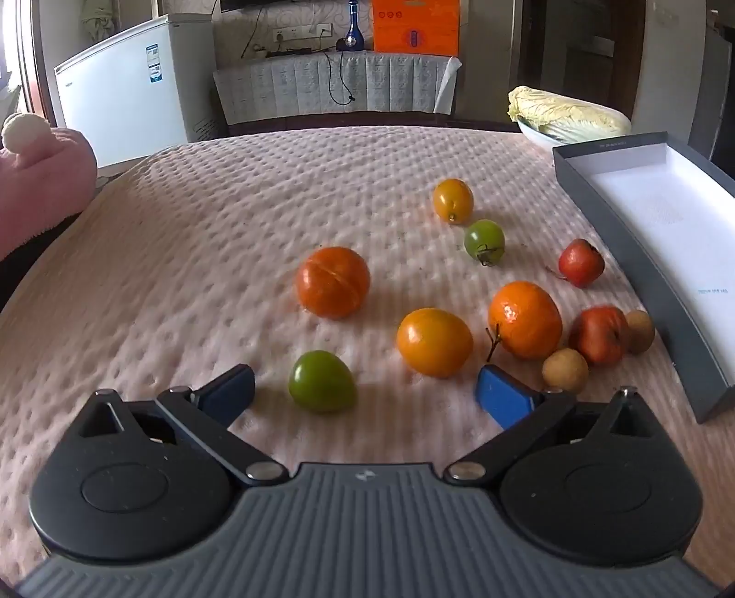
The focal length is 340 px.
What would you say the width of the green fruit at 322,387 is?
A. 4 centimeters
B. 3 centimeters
B.

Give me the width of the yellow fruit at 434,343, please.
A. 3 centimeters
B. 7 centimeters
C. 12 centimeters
A.

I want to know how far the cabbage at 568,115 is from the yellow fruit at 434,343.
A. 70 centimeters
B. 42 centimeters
B.

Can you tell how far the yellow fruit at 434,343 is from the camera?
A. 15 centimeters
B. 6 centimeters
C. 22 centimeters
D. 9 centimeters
A.

